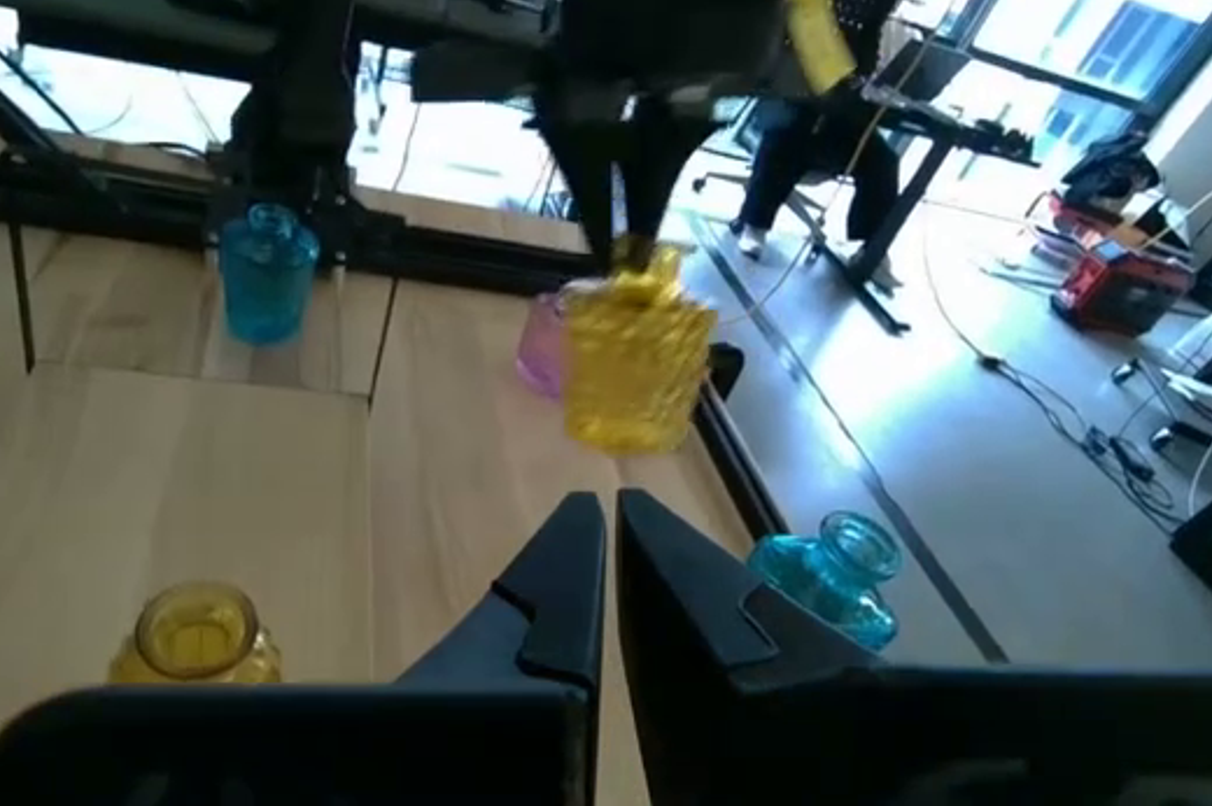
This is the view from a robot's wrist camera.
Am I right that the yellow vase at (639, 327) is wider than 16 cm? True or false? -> False
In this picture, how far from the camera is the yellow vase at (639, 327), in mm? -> About 350 mm
